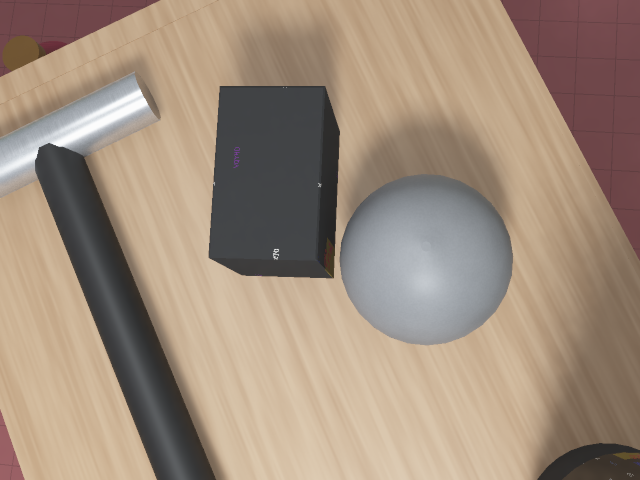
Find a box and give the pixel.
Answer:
[275, 182]

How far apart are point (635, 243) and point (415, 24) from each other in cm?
38.8

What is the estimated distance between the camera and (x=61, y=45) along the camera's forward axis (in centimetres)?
65.4

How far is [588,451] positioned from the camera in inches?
13.48

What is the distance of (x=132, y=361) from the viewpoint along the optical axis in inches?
14.42

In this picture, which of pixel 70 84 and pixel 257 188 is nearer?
pixel 257 188

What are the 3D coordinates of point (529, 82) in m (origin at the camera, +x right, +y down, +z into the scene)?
(0.104, -0.078, 0.391)

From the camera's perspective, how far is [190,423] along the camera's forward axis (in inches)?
14.52

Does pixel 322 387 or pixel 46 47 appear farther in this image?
pixel 46 47

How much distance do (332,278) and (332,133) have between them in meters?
0.072

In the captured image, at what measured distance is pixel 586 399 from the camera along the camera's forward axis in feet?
1.193

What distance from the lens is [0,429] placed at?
73.7 centimetres

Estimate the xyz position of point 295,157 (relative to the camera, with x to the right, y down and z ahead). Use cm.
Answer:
(-1.0, -3.4, 33.0)

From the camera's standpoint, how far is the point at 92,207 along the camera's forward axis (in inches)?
15.17

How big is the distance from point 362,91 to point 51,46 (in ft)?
1.155

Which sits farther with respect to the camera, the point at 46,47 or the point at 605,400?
the point at 46,47

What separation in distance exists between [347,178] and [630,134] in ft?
1.371

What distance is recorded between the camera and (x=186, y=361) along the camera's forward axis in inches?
15.32
